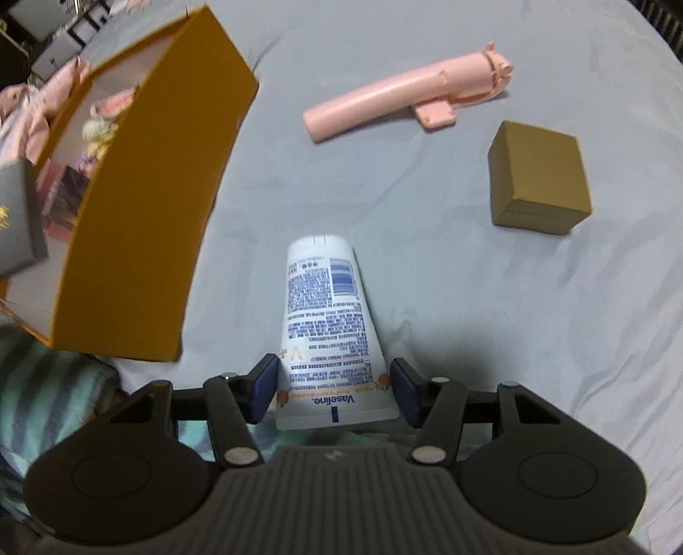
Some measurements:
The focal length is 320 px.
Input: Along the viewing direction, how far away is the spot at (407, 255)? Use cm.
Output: 20.6 centimeters.
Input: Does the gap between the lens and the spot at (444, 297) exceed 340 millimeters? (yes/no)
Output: No.
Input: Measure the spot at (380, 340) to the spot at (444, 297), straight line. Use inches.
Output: 1.9 inches.
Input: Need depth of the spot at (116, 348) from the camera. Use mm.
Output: 180 millimeters.
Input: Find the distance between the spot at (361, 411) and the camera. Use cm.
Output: 12.6 centimeters.
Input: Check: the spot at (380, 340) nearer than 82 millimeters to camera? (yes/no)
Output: No.
